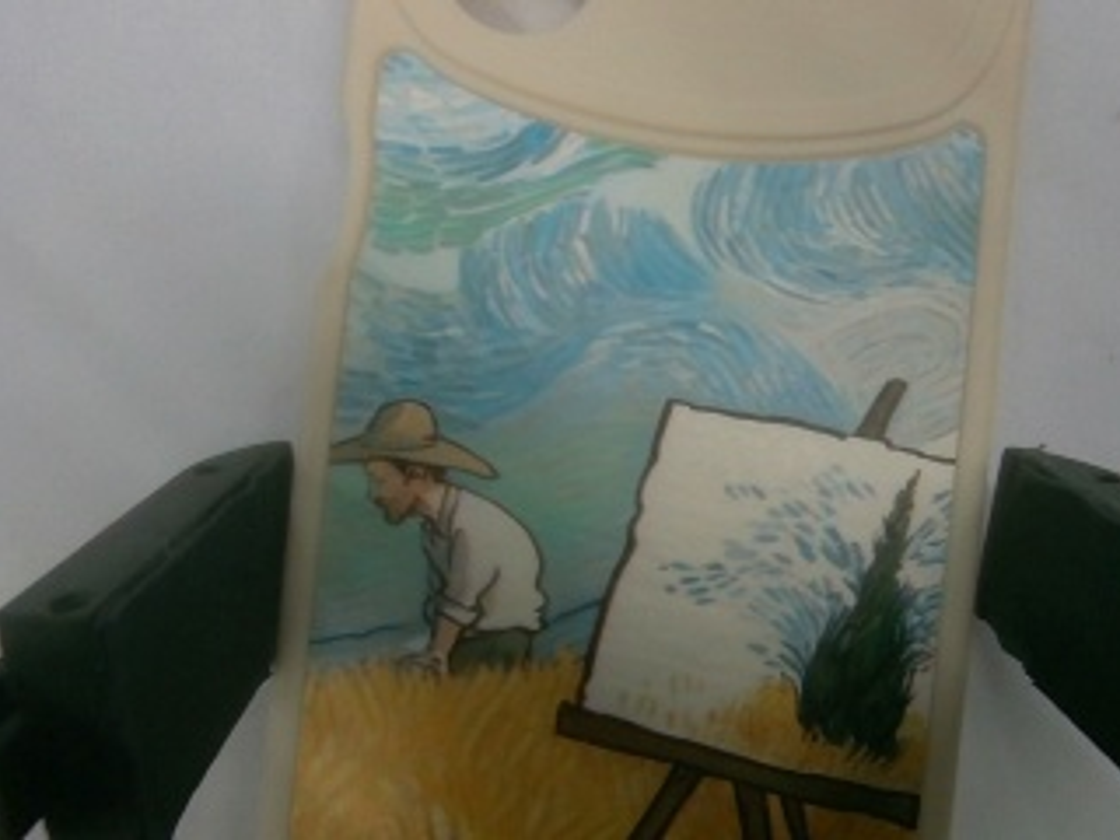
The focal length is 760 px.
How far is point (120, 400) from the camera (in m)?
0.104
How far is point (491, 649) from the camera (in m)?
0.078
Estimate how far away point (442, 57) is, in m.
0.082
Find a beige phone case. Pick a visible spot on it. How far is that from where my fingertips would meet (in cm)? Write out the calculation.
Where the fingertips would meet: pixel (629, 464), depth ≈ 11.2 cm
Beige phone case: pixel (645, 463), depth ≈ 7.7 cm
Ahead = object depth - fingertip depth = 7.7 - 11.2 = -3.5 cm
Right of the fingertips ≈ -0.1 cm
Down from the fingertips ≈ -0.2 cm
Straight-line distance = √(ahead² + right² + down²) = √((-3.5)² + (-0.1)² + (-0.2)²) = 3.5 cm
